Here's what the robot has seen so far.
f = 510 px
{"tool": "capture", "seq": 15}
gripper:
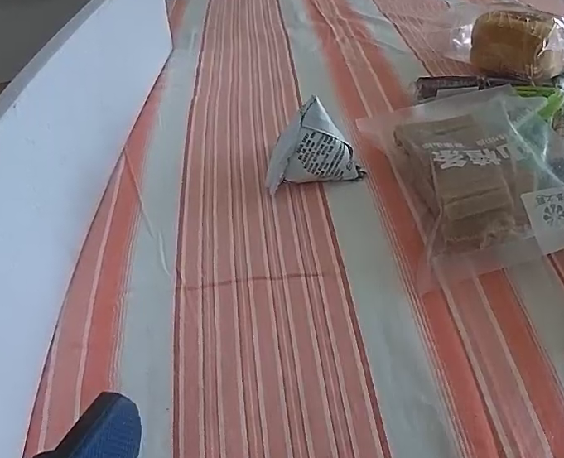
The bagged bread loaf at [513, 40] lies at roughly 35 cm from the camera.
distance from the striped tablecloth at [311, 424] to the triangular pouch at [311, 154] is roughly 15 cm
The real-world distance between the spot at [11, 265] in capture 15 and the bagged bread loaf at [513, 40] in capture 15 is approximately 37 cm.
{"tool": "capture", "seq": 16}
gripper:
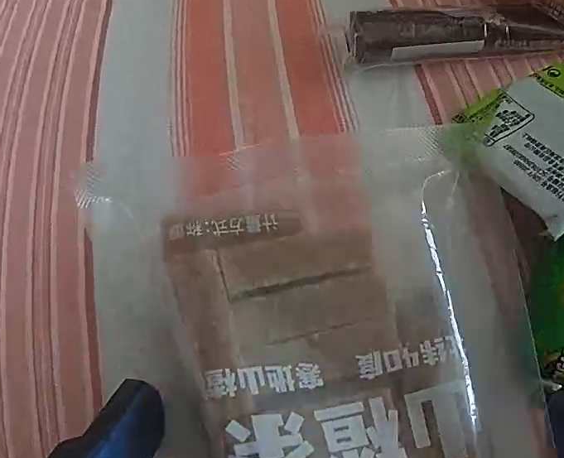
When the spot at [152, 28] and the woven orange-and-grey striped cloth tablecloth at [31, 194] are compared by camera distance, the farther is the spot at [152, 28].
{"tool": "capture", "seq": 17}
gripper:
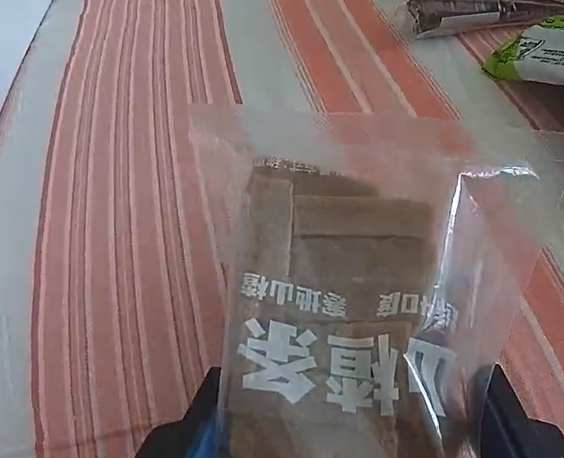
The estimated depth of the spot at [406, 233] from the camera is 11 cm.
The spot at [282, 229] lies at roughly 12 cm from the camera.
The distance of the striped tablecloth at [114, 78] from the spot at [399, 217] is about 17 cm.
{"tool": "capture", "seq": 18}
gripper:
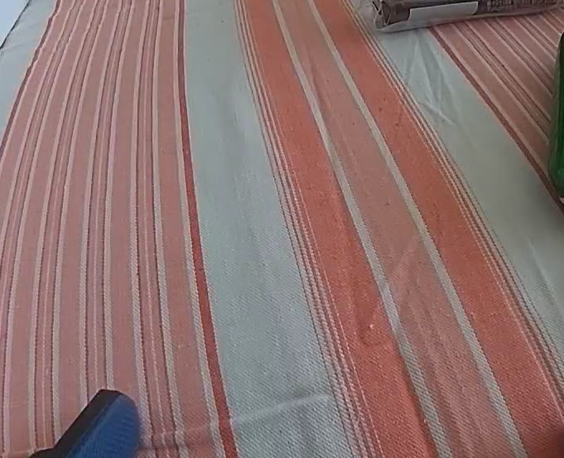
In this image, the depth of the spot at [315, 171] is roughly 16 cm.
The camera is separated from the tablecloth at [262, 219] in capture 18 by 15 cm.
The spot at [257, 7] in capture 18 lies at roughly 23 cm from the camera.
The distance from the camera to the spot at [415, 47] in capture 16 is 16 cm.
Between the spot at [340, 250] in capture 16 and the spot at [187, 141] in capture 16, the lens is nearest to the spot at [340, 250] in capture 16.
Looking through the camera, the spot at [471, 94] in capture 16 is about 17 cm away.
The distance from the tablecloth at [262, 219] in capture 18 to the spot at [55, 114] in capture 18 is 12 cm.
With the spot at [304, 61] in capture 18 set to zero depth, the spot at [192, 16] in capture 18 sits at 4 cm.
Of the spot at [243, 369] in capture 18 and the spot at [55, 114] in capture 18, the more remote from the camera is the spot at [55, 114] in capture 18.
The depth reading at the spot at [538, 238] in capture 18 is 13 cm.
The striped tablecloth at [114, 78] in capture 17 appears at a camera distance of 23 cm.
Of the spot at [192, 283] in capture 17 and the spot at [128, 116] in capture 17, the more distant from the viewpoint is the spot at [128, 116] in capture 17.
